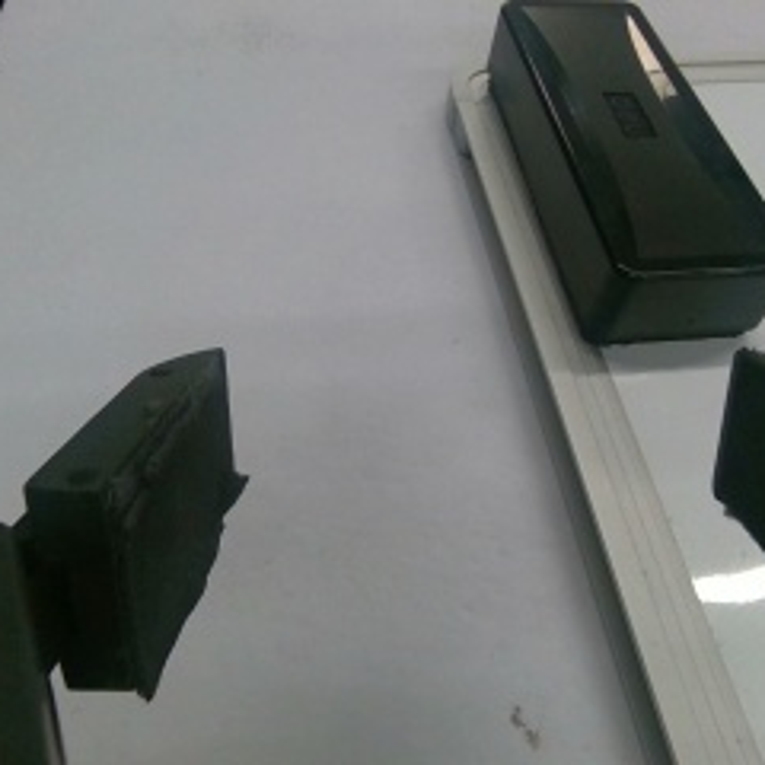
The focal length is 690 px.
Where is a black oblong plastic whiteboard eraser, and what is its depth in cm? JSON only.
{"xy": [674, 256], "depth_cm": 16.2}
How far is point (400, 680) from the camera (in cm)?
14.1
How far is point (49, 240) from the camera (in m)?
0.20
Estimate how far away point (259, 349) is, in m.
0.19
